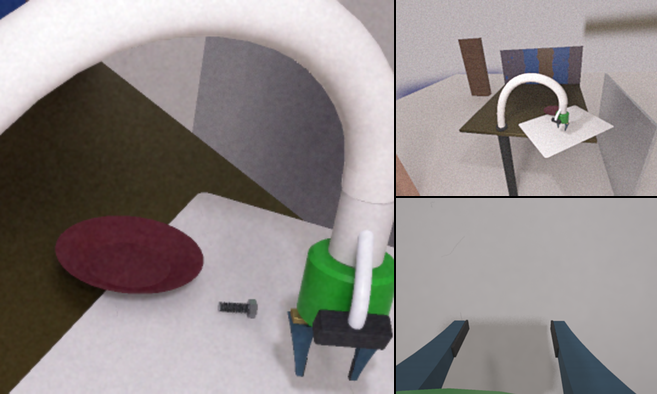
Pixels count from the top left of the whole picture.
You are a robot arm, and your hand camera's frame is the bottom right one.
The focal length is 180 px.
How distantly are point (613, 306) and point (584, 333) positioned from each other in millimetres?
31

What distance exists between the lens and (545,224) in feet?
0.366

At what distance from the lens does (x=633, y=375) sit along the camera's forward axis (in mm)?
160

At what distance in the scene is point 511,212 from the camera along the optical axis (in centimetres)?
10.9

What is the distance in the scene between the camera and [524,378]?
0.162 m

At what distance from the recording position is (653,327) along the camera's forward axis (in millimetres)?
140

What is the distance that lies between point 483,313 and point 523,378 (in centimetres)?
7.2

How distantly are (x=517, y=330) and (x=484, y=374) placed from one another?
54 mm

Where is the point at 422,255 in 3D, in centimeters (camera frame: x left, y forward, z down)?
(6.7, 11.9, -2.6)

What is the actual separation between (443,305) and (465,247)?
46 millimetres

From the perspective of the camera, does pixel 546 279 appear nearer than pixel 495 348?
Yes

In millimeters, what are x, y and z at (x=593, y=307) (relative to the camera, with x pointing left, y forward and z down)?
(-49, 134, 8)

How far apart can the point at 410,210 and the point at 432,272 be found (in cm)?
3.9

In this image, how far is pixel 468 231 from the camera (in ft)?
0.372

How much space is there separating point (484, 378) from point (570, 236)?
0.136 metres

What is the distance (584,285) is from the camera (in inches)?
5.00

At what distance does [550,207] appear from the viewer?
0.354 feet

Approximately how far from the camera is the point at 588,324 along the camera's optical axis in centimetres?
14.0

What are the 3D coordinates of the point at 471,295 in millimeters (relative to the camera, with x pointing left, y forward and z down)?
(39, 130, 0)
